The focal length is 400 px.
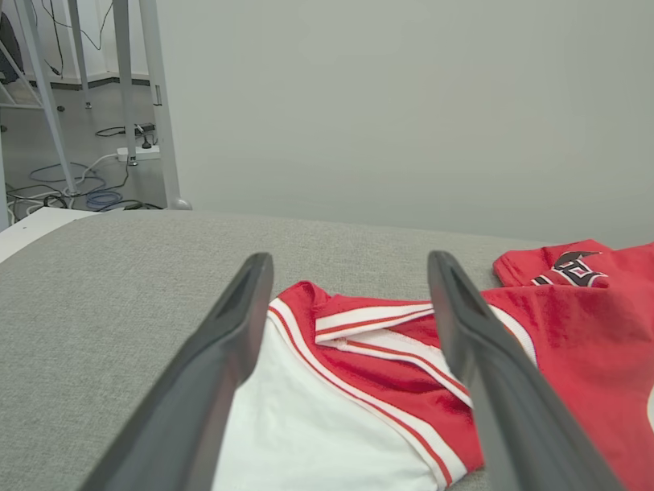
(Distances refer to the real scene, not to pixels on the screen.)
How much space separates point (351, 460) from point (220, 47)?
61.8 centimetres

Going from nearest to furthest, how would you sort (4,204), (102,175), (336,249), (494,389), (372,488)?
1. (494,389)
2. (372,488)
3. (336,249)
4. (4,204)
5. (102,175)

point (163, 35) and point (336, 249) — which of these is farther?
point (163, 35)

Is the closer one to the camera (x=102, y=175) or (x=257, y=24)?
(x=257, y=24)

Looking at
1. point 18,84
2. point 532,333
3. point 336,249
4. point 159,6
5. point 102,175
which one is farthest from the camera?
point 18,84

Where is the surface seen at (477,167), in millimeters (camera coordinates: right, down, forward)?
(249, -131, 644)

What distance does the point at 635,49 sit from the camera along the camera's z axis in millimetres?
523

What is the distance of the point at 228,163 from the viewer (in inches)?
28.16

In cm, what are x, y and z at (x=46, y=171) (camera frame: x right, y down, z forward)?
(-104.1, -27.7, 144.3)

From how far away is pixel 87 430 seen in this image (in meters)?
0.227

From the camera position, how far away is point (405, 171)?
66.7cm

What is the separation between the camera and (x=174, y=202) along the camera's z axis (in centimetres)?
77.3

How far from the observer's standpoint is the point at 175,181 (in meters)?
0.752

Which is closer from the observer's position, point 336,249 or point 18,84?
point 336,249

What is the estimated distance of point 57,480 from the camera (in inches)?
8.01

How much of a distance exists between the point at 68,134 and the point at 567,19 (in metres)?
2.049

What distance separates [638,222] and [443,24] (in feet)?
1.543

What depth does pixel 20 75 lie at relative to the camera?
7.088ft

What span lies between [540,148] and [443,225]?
0.200 metres

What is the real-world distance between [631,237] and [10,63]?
283.2 cm

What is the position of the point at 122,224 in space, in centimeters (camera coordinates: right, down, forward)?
(-23.5, -2.4, 45.2)

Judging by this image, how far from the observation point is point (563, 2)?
1.676 feet

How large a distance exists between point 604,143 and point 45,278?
754 millimetres
